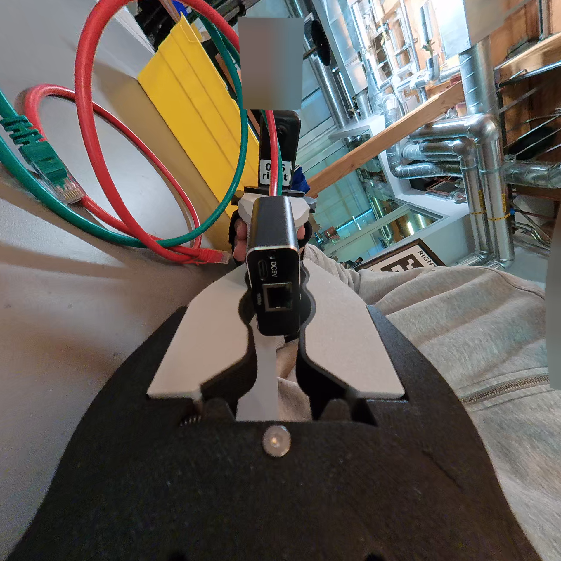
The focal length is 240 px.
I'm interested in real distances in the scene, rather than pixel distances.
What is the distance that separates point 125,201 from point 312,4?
658.5cm

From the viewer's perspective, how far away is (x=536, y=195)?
2396mm

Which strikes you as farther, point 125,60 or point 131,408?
point 125,60

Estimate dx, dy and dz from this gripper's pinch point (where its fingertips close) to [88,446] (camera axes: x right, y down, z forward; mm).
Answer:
(-42, 47, -91)

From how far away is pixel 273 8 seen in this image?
4.991 meters

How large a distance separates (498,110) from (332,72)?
3962mm

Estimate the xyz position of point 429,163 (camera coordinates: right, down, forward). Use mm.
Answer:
(2107, -1645, 3318)

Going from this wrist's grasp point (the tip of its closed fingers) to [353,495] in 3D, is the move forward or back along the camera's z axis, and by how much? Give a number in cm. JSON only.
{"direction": "back", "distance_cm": 10.2}

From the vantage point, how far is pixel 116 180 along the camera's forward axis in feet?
0.602

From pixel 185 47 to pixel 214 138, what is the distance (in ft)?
0.359

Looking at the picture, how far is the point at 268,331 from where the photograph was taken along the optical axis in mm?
120

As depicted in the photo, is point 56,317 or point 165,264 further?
point 165,264

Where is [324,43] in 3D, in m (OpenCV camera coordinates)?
(0.477, -2.551, 2.538)

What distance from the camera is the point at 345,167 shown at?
9.125 feet

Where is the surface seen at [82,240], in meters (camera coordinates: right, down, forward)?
(-0.110, -0.022, 0.130)

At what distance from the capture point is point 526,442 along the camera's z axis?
0.208 m

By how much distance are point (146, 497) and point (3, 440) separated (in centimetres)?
6.7

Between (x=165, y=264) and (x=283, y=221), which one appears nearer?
(x=283, y=221)

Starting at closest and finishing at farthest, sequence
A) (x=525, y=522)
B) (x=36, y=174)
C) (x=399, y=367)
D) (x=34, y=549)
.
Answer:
(x=34, y=549), (x=399, y=367), (x=36, y=174), (x=525, y=522)

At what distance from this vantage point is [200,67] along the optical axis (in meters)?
0.320

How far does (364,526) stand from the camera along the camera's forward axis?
0.129 ft

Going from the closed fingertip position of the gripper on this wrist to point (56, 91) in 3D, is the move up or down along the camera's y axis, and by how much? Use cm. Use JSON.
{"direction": "up", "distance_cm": 12.3}

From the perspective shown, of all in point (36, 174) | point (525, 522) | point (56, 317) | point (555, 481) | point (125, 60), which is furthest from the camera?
point (125, 60)

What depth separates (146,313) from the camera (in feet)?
0.471

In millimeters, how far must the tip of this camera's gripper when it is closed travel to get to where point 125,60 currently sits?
425

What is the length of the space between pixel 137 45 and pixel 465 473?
26.56 inches

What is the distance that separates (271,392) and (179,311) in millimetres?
171
